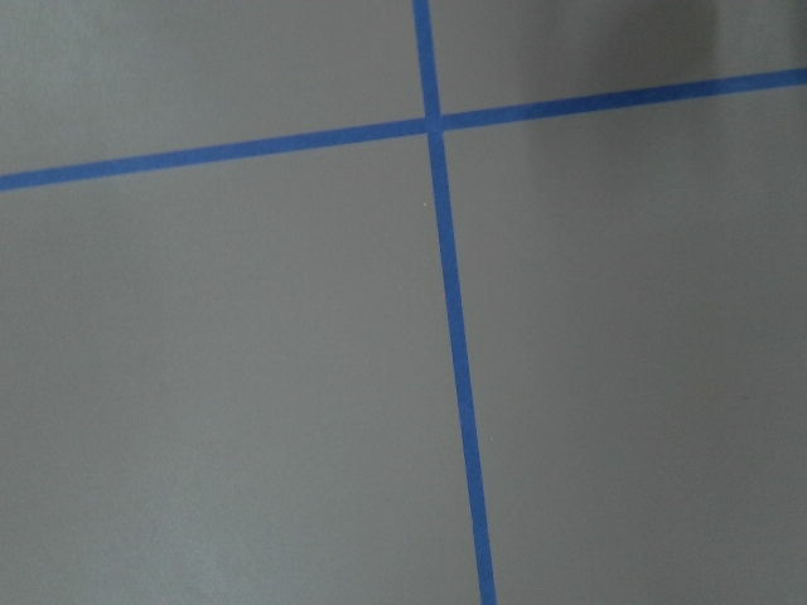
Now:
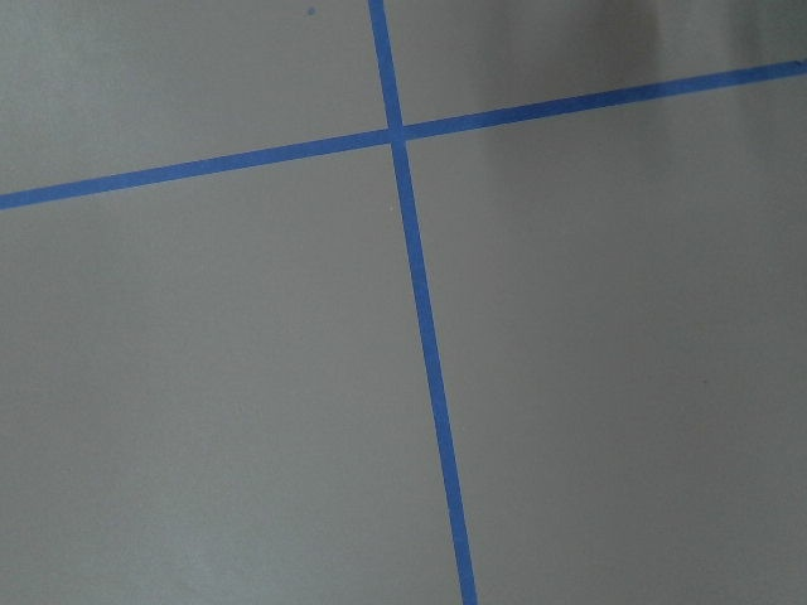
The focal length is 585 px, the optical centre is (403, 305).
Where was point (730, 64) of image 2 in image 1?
[793, 63]
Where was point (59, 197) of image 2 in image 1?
[72, 178]
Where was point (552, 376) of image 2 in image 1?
[588, 386]
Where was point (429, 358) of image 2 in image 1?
[459, 363]
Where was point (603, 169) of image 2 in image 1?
[652, 170]
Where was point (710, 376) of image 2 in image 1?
[753, 392]
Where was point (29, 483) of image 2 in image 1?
[34, 477]
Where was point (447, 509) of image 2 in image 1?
[471, 521]
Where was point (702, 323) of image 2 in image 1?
[749, 336]
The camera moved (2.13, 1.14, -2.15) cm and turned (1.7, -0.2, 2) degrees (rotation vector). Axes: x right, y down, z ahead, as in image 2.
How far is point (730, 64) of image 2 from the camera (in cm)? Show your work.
In image 1: (793, 63)
Lens distortion: small
With the camera's turn undone = (793, 63) rotated by (-1.7, 0.2, -2) degrees = (783, 69)
Shift in x = 783 - 730 = 53 px
Pixels from centre = 783 - 403 = 380 px
Depth = (focal length * move right - pixels from centre * move ahead) / shift = (585 * 2.13 - 380 * (-2.15)) / 53 = (1246.05 - (-817)) / 53 = 2063.05 / 53 = 38.9 cm
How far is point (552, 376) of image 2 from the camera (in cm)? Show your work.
In image 1: (588, 386)
Lens distortion: small
With the camera's turn undone = (588, 386) rotated by (-1.7, 0.2, -2) degrees = (594, 397)
Shift in x = 594 - 552 = 42 px
Pixels from centre = 594 - 403 = 191 px
Depth = (focal length * move right - pixels from centre * move ahead) / shift = (585 * 2.13 - 191 * (-2.15)) / 42 = (1246.05 - (-410.65)) / 42 = 1656.7 / 42 = 39.4 cm
